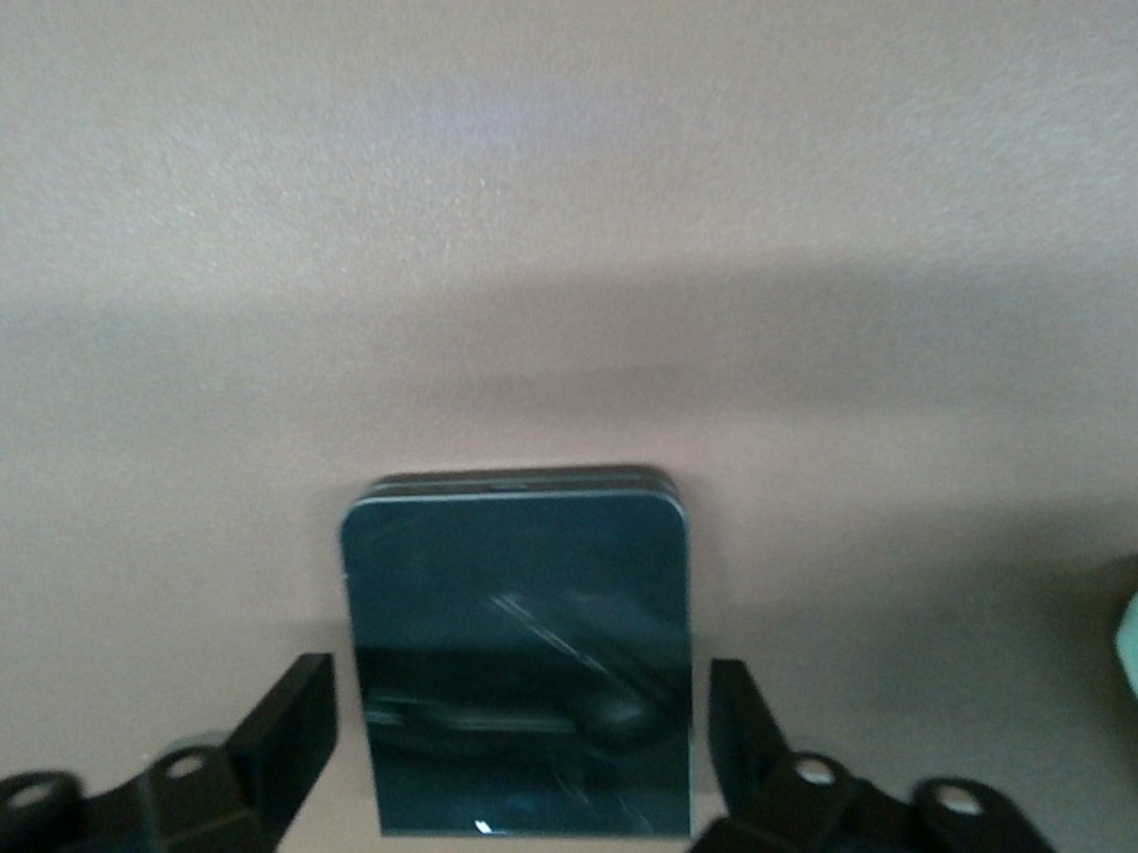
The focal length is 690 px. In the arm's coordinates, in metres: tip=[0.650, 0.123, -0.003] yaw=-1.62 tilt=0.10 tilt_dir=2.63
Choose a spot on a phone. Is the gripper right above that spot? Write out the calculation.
Phone: pixel (520, 649)
Where the gripper would land: (528, 679)
Error right in the picture ≈ 0.001 m
Error up in the picture ≈ 0.018 m
Picture right, in the arm's axes = (cos(yaw), sin(yaw)) = (cos(-1.62), sin(-1.62)) = (-0.049, -0.999)
Picture up, in the arm's axes = (-sin(yaw), cos(yaw)) = (0.999, -0.049)
Move = error right × picture right + error up × picture up = 0.001 × (-0.049, -0.999) + 0.018 × (0.999, -0.049) = (0.018, -0.002) m
Target = tip + move = (0.650, 0.123) + (0.018, -0.002) = (0.668, 0.121) m
Distance to move = √(0.018² + (-0.002)²) = 0.018 m
Lined up (within 0.02 m)? 0.018 < 0.02, so yes
